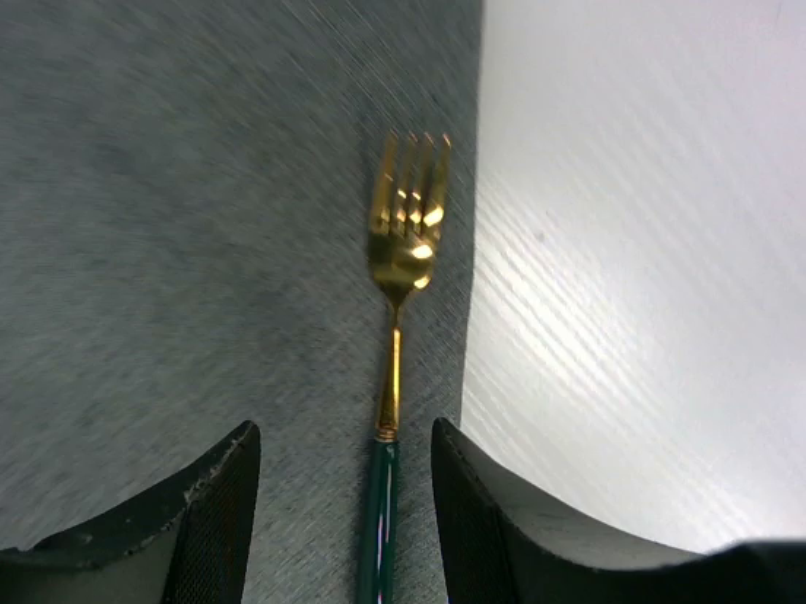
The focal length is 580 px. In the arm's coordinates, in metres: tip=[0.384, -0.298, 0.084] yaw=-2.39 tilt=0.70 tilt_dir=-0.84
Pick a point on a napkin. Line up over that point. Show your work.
Napkin: at (136, 248)
Going straight down, the gripper lands at: (339, 372)
Gap right in the picture: about -0.071 m
Gap up in the picture: about 0.046 m
Picture right, in the arm's axes = (cos(yaw), sin(yaw)) = (cos(-2.39), sin(-2.39)) = (-0.731, -0.683)
Picture up, in the arm's axes = (-sin(yaw), cos(yaw)) = (0.683, -0.731)
Move = gap right * picture right + gap up * picture up = -0.071 * (-0.731, -0.683) + 0.046 * (0.683, -0.731) = (0.083, 0.015) m
Target = tip + move = (0.384, -0.298) + (0.083, 0.015) = (0.467, -0.283) m
Length of the move = sqrt(0.083^2 + 0.015^2) = 0.084 m
Lined up already (within 0.02 m)? 0.084 >= 0.02, so no
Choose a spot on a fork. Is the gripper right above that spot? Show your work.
Fork: at (390, 423)
Going straight down, the gripper lands at: (339, 372)
Gap right in the picture: about 0.019 m
Gap up in the picture: about -0.019 m
Picture right, in the arm's axes = (cos(yaw), sin(yaw)) = (cos(-2.39), sin(-2.39)) = (-0.731, -0.683)
Picture up, in the arm's axes = (-sin(yaw), cos(yaw)) = (0.683, -0.731)
Move = gap right * picture right + gap up * picture up = 0.019 * (-0.731, -0.683) + (-0.019) * (0.683, -0.731) = (-0.027, 0.001) m
Target = tip + move = (0.384, -0.298) + (-0.027, 0.001) = (0.357, -0.297) m
Length of the move = sqrt((-0.027)^2 + 0.001^2) = 0.027 m
Lined up (within 0.02 m)? 0.027 >= 0.02, so no
